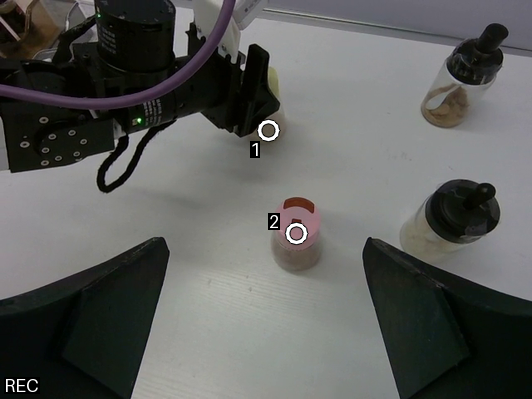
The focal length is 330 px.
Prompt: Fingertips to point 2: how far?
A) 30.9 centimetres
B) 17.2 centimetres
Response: B

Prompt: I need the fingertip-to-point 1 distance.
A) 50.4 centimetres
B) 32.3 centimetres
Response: B

